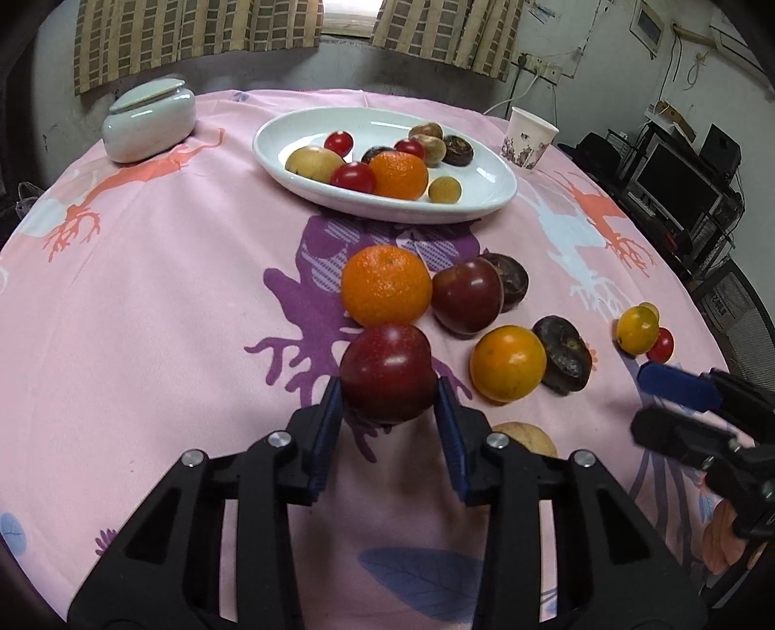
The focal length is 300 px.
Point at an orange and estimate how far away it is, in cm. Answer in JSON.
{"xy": [386, 281], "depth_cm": 13.3}
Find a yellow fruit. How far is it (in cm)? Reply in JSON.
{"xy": [639, 324], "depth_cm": 16.8}
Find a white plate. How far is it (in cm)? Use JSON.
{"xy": [488, 182], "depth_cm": 28.2}
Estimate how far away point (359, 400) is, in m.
0.106
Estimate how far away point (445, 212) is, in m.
0.183
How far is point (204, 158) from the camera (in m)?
0.236
